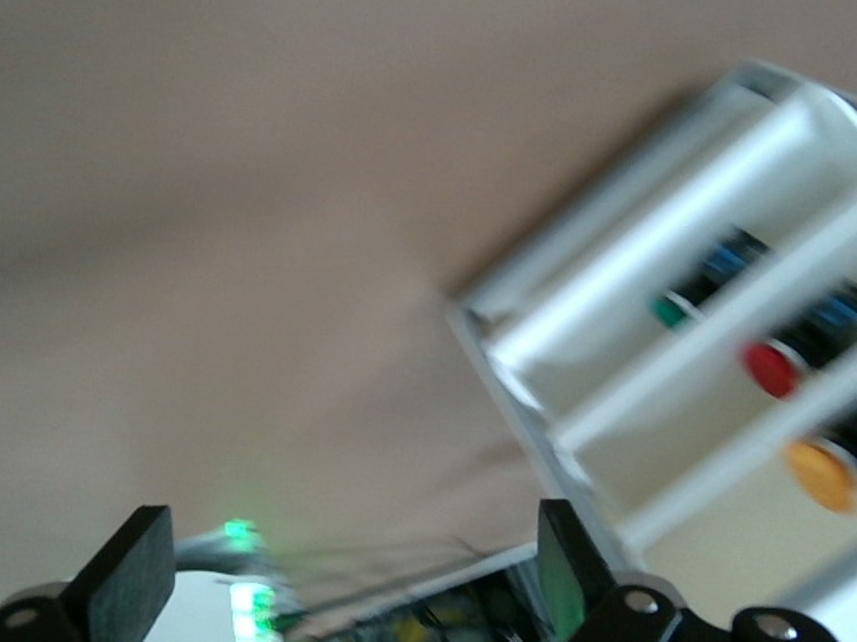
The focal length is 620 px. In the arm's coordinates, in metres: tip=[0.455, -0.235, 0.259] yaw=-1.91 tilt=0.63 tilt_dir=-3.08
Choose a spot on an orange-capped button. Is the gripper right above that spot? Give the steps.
Orange-capped button: at (824, 474)
Where the gripper would land: (253, 122)
Offset right in the picture ≈ 0.232 m
Offset up in the picture ≈ -0.110 m
Picture right, in the arm's axes = (cos(yaw), sin(yaw)) = (cos(-1.91), sin(-1.91)) = (-0.333, -0.943)
Picture up, in the arm's axes = (-sin(yaw), cos(yaw)) = (0.943, -0.333)
Move = offset right × picture right + offset up × picture up = 0.232 × (-0.333, -0.943) + (-0.110) × (0.943, -0.333) = (-0.181, -0.182) m
Goal = tip + move = (0.455, -0.235) + (-0.181, -0.182) = (0.274, -0.417) m
Distance to move = √((-0.181)² + (-0.182)²) = 0.257 m
Lined up (within 0.02 m)? 0.257 ≥ 0.02, so no
